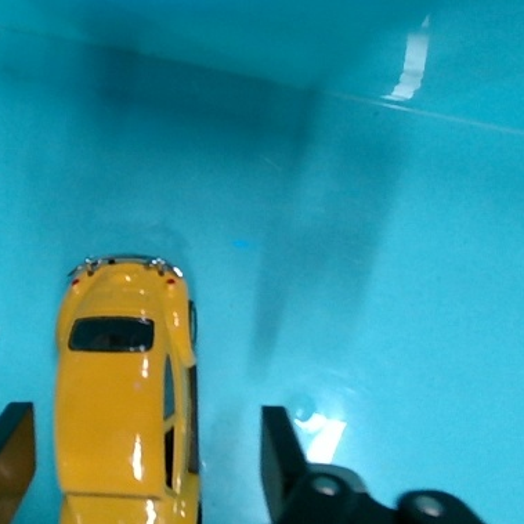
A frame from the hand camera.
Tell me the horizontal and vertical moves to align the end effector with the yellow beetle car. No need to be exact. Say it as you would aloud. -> left one centimetre, up one centimetre
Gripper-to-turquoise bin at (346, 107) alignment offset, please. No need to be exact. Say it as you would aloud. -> right seven centimetres, up ten centimetres
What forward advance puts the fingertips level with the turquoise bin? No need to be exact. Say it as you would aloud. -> three centimetres
